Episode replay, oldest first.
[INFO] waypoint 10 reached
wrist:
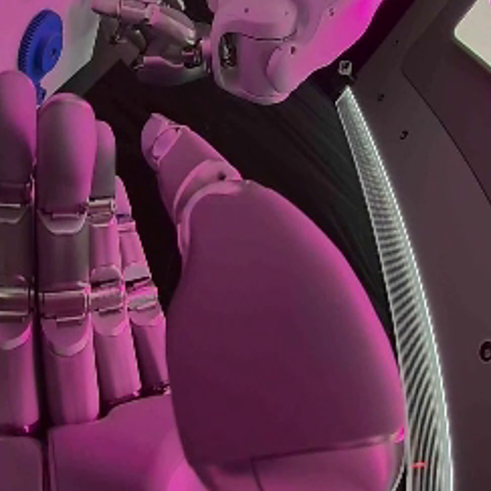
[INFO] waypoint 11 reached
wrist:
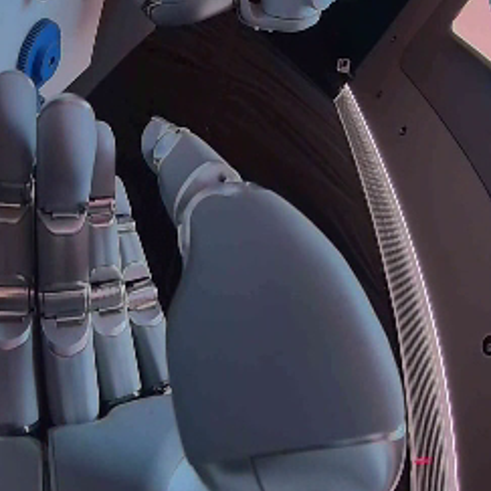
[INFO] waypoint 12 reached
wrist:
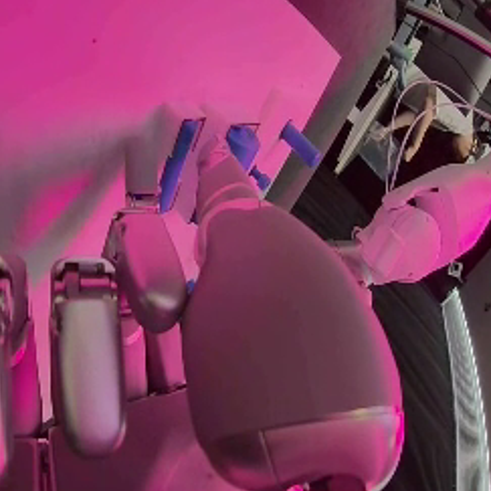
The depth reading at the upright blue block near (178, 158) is 0.4 feet.
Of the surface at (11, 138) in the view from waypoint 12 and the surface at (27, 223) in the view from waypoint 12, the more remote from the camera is the surface at (27, 223) in the view from waypoint 12.
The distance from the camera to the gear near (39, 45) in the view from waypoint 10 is 0.6 feet.
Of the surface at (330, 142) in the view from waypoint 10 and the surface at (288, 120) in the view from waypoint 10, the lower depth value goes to the surface at (288, 120) in the view from waypoint 10.
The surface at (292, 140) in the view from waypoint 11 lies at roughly 5.9 feet from the camera.
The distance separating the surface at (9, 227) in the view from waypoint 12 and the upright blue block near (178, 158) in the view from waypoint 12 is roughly 0.3 feet.
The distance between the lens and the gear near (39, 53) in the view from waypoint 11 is 0.6 feet.
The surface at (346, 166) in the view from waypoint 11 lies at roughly 7.7 feet from the camera.
